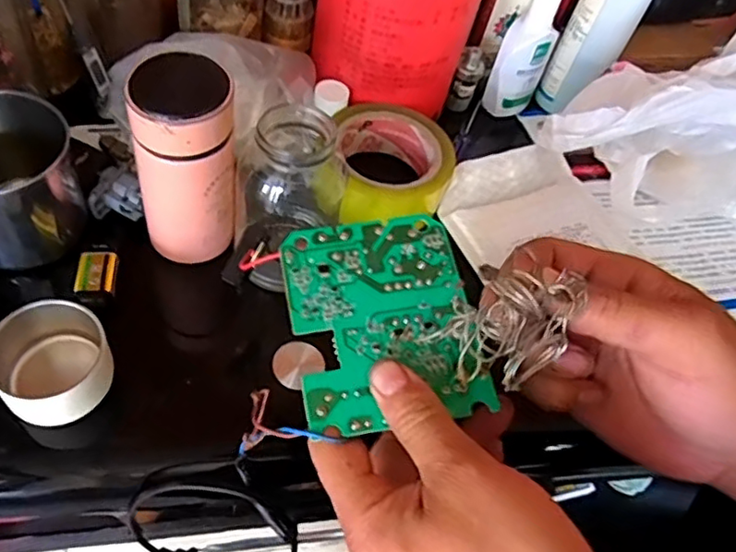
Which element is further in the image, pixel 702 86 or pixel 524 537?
pixel 702 86

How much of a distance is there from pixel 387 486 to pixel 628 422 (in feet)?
0.406

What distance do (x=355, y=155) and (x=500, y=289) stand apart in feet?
1.018

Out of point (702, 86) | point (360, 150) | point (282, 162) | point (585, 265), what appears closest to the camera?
point (585, 265)

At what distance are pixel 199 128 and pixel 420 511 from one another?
9.16 inches

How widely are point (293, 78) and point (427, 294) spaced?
0.272 m

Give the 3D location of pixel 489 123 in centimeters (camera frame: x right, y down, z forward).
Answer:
(11.3, -14.5, 59.4)

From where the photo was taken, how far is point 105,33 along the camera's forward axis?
1.548 ft

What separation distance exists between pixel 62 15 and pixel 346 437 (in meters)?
0.390

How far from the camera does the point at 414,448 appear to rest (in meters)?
0.248

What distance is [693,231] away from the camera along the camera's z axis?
531 mm

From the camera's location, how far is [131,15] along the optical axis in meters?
0.478

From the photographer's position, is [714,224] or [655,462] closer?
[655,462]

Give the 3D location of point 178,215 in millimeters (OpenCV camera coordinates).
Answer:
(-129, -41, 404)

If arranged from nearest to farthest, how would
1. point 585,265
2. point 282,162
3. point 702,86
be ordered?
point 585,265
point 282,162
point 702,86

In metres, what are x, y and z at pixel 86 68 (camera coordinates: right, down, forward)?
(-0.228, -0.168, 0.469)

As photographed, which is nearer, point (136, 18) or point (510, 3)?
point (136, 18)

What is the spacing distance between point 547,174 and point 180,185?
0.306m

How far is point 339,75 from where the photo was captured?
50.0cm

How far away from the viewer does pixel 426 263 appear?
11.80 inches

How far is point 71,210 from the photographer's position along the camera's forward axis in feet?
1.358

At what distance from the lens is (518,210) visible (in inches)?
19.74

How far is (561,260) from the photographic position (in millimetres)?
282
